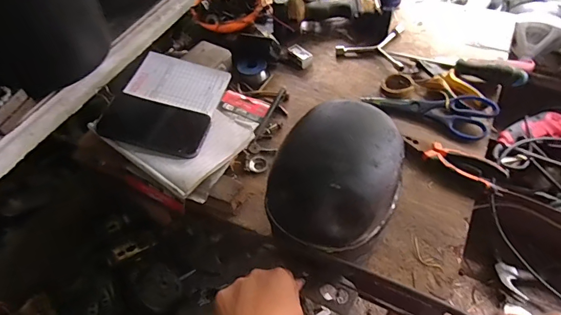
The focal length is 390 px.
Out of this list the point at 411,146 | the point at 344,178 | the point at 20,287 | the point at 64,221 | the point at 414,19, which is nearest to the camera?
the point at 344,178

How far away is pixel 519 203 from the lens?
812mm

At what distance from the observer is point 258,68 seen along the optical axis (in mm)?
730

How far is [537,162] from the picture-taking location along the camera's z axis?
826 mm

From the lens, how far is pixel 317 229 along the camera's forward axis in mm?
402

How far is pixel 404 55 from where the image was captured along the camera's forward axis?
2.440 ft

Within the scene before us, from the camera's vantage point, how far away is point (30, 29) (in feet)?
1.873

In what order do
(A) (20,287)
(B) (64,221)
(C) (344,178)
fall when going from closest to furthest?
(C) (344,178) → (A) (20,287) → (B) (64,221)

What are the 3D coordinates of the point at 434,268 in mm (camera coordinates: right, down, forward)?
(196, 142, 502)

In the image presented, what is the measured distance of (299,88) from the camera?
2.358 feet

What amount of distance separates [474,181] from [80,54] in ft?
2.027

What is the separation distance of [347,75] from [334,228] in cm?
41.5

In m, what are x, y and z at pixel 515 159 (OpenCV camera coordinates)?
(0.487, 0.005, 0.814)

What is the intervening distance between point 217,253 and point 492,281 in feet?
1.902

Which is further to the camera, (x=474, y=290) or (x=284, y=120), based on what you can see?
(x=474, y=290)

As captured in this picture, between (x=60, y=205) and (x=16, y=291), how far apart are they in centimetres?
15.8

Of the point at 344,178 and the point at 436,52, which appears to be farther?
the point at 436,52

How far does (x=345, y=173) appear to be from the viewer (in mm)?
391

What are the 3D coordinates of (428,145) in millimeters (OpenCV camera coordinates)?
(229, -18, 607)

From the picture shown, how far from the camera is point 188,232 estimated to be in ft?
3.032

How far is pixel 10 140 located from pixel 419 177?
0.607m

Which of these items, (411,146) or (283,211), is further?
(411,146)

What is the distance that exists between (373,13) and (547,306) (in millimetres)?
660
